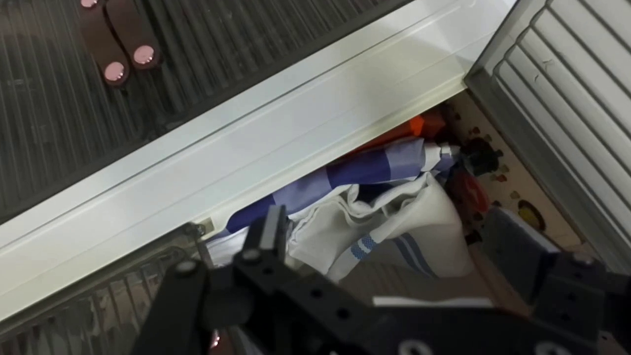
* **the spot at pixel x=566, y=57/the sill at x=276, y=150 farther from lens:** sill at x=276, y=150
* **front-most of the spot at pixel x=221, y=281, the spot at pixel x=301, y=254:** spot at pixel x=221, y=281
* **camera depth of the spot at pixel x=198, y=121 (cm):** 23.4
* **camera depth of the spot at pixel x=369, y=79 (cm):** 21.9
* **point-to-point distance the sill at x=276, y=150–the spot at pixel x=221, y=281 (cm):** 11.7
